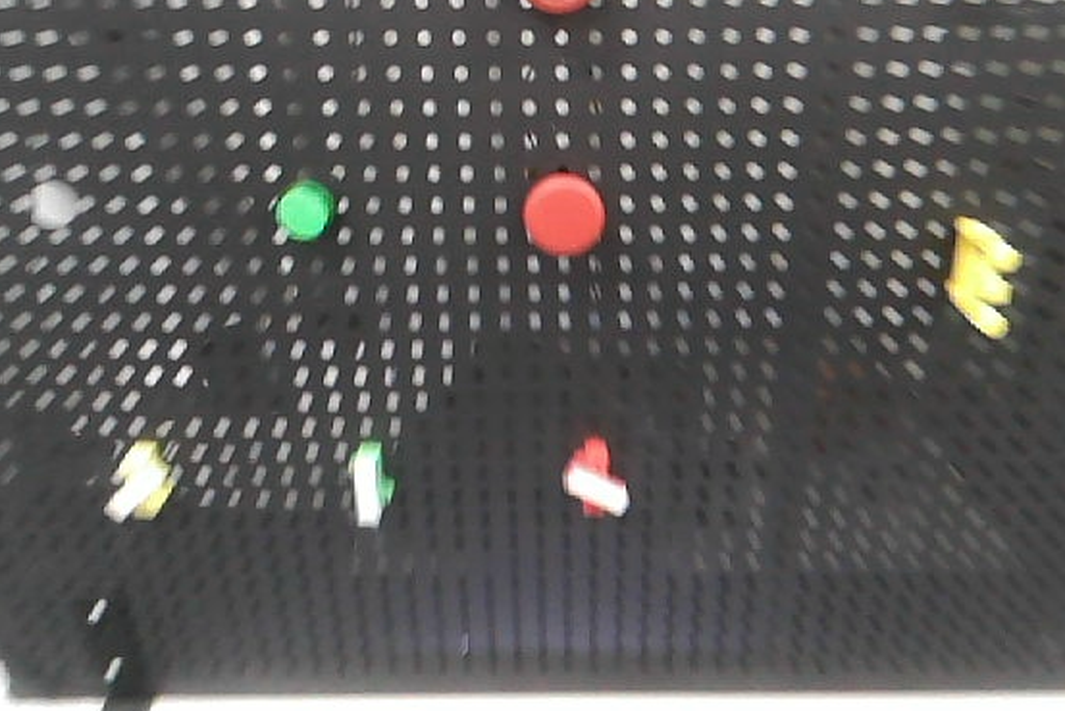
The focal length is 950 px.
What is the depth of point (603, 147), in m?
0.466
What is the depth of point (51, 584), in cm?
58.7
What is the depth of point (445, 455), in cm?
54.2
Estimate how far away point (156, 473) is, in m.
0.536
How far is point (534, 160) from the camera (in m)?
0.470
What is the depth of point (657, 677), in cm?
62.2
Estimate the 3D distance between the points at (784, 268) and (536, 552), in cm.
22.4
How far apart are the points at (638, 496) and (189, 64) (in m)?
0.328
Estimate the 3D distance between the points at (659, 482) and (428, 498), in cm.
13.6
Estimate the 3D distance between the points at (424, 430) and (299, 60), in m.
0.205
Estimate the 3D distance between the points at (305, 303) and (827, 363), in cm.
28.2
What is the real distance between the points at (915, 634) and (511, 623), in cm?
25.9
